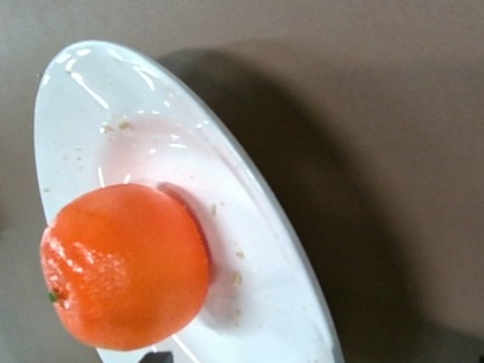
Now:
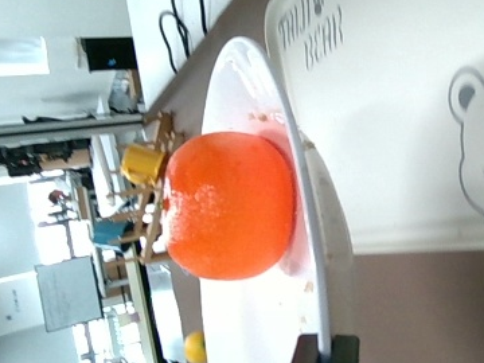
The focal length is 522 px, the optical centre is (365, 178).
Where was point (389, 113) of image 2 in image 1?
out of view
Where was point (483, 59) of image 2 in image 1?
out of view
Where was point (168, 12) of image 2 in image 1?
out of view
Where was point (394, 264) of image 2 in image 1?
out of view
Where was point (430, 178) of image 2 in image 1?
out of view
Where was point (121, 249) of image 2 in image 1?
out of view
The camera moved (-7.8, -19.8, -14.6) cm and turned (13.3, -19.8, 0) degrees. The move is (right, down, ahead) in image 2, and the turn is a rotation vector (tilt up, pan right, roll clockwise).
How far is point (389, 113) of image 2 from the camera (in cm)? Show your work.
In image 1: out of view, so can't triangulate
Depth by eye ≈ 39.8 cm
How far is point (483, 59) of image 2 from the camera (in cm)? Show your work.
In image 1: out of view, so can't triangulate
Depth by eye ≈ 31.1 cm
